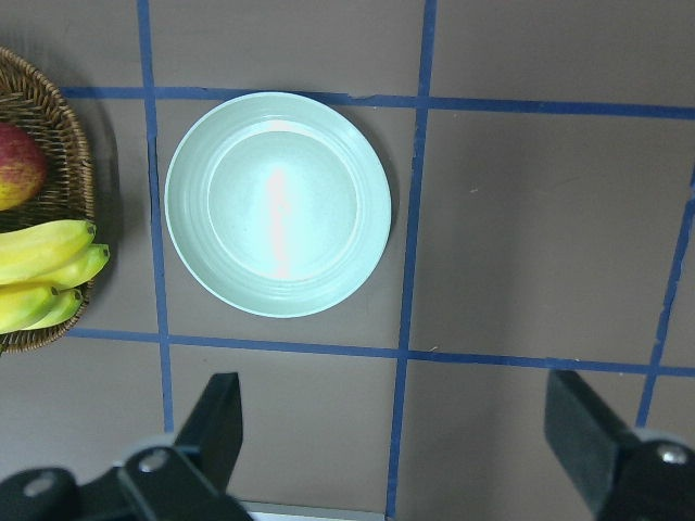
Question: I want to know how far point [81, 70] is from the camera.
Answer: approximately 44 cm

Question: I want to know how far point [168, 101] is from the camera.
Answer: approximately 44 cm

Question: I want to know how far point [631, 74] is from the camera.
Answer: approximately 41 cm

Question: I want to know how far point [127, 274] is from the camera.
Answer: approximately 49 cm

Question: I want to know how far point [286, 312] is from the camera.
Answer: approximately 47 cm

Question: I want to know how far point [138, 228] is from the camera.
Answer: approximately 48 cm

